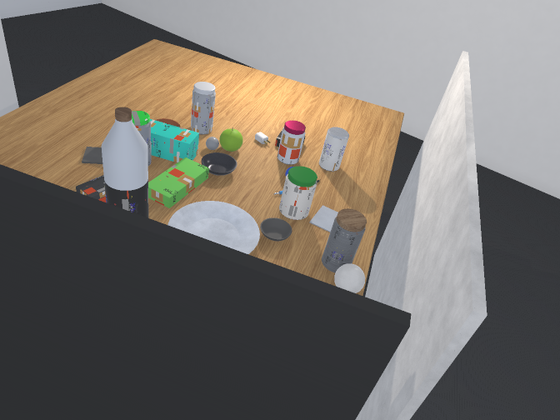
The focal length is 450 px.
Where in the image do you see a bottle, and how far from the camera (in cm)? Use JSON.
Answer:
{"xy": [126, 165], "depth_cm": 86.6}

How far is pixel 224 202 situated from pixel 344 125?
692 mm

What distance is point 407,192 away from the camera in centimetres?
184.2

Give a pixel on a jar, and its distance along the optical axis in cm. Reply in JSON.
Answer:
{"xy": [297, 192], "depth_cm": 111.0}

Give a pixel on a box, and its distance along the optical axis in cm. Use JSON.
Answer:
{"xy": [177, 182], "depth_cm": 115.0}

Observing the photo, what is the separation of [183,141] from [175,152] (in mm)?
45

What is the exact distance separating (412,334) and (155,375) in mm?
518

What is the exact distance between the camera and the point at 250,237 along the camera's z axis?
1068mm

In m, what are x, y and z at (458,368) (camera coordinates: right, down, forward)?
(0.730, 0.648, 1.841)

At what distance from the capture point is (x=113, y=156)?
2.799 feet

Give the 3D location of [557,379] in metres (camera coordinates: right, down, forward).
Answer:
(1.160, 0.708, 1.888)

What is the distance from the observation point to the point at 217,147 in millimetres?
1353

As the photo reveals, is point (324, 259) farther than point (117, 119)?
Yes

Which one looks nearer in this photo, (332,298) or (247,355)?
(332,298)

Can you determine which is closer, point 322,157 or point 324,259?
point 324,259

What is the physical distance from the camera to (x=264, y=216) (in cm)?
116.2

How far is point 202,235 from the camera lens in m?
1.06

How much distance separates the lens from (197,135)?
1.27 metres

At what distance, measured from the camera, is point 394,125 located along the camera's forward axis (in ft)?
5.63

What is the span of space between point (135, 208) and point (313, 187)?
43.1 cm
